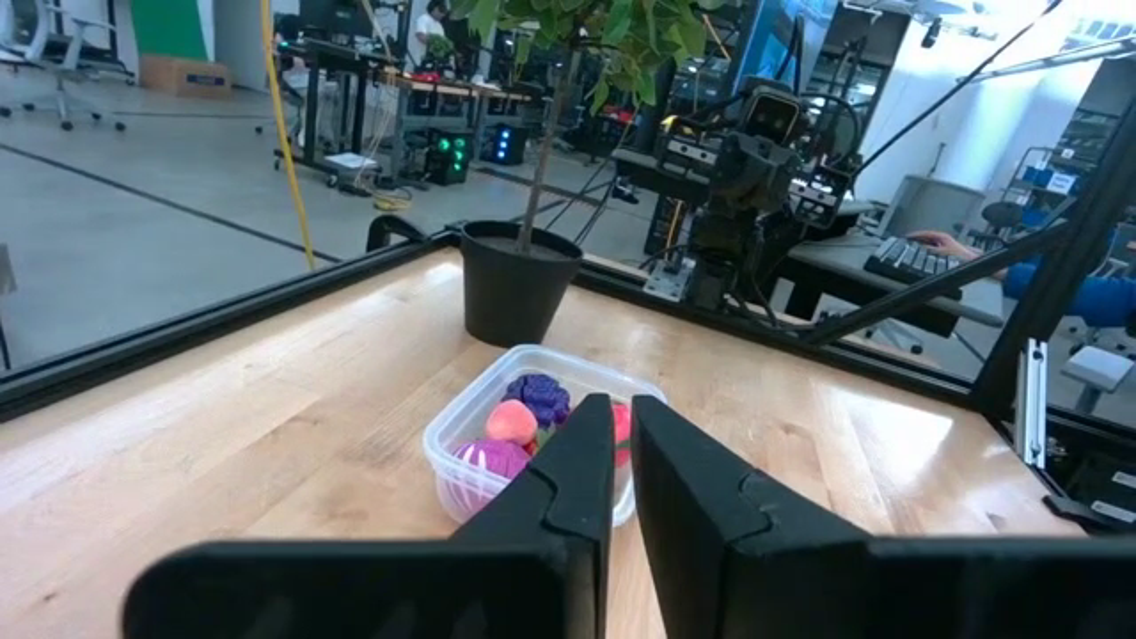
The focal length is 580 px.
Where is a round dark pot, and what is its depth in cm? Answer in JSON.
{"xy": [515, 283], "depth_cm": 52.5}
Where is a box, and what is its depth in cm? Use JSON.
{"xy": [187, 78], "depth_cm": 522.6}
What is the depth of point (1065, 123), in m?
3.501
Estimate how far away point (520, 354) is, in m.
0.437
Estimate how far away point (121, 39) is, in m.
4.941
